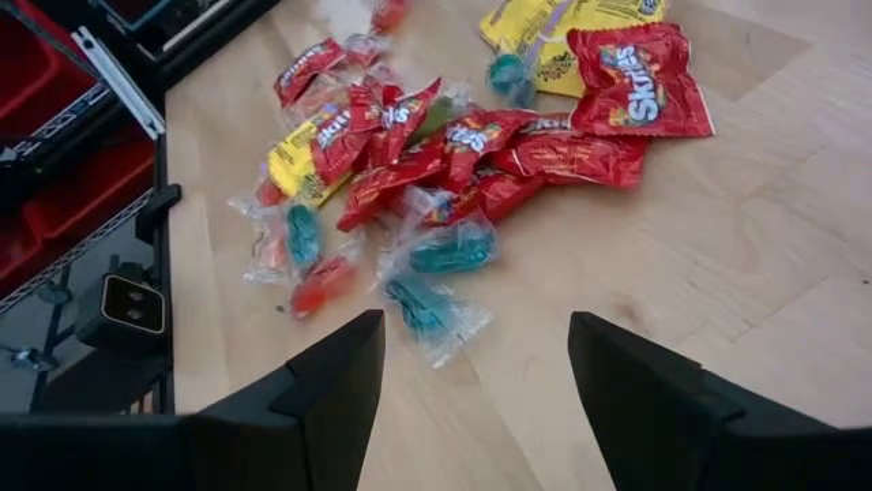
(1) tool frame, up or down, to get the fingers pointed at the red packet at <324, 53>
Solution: up
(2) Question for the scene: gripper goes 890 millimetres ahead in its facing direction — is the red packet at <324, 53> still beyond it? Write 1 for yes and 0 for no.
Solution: 0
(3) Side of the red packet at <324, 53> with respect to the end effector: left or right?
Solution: left
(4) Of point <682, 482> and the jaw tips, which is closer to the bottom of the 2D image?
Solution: point <682, 482>
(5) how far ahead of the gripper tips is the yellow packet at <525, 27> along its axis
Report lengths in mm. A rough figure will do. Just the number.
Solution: 260
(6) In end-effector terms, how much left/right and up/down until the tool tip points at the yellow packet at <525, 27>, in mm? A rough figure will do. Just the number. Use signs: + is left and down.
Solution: (-53, -94)
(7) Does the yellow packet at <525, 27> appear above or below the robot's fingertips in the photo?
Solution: above
